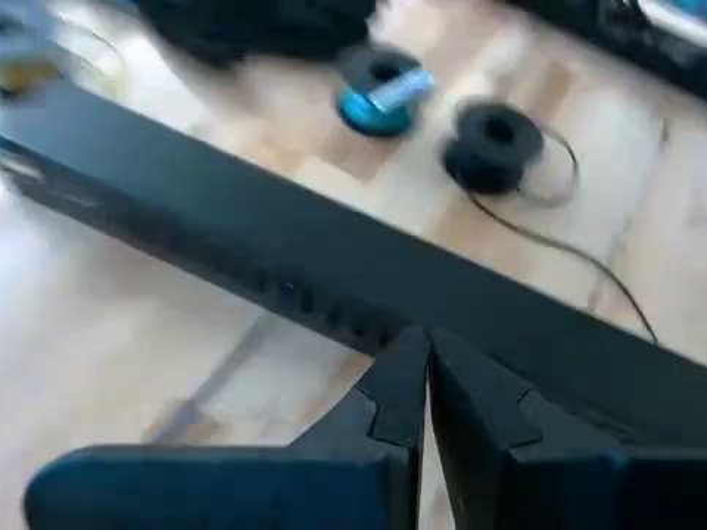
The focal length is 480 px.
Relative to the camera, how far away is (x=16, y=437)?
0.737ft

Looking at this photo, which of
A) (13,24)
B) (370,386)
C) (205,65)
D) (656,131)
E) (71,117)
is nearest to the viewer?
(370,386)

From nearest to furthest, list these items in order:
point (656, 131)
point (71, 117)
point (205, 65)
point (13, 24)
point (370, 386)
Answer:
point (370, 386)
point (71, 117)
point (13, 24)
point (205, 65)
point (656, 131)

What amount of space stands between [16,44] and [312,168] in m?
0.20

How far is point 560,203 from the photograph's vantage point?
362 mm

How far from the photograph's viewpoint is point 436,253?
0.25 m

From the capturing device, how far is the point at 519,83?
0.45 m

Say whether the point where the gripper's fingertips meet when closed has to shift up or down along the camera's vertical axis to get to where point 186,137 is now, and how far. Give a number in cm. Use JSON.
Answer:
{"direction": "up", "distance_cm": 9.0}

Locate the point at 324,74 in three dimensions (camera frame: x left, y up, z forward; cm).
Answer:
(2.4, 16.1, 40.4)

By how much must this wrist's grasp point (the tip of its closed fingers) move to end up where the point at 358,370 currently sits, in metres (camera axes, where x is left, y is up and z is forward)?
(0.013, -0.039, 0.157)

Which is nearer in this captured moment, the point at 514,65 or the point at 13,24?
the point at 13,24

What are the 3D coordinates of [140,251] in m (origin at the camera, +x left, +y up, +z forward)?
(0.124, 0.008, 0.286)

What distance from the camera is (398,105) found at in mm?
349

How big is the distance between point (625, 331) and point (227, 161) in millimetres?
229

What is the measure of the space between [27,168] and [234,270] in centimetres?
12.6

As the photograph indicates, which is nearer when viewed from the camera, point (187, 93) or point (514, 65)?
point (187, 93)

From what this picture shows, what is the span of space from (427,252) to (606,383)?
0.11 m

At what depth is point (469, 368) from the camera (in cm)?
8.1

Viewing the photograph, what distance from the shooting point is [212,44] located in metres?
0.37

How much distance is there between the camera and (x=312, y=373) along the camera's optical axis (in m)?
0.26

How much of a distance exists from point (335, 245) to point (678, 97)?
45.1 centimetres

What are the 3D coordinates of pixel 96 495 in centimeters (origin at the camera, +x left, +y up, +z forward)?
(1.9, -1.7, 3.6)

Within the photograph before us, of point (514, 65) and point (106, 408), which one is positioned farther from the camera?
point (514, 65)

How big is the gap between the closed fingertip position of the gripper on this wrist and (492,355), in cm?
12.5

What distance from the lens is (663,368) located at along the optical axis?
229 mm

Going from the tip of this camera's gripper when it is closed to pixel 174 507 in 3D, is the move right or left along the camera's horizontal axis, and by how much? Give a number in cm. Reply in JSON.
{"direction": "left", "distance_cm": 2.9}

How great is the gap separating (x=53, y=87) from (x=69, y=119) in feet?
0.09
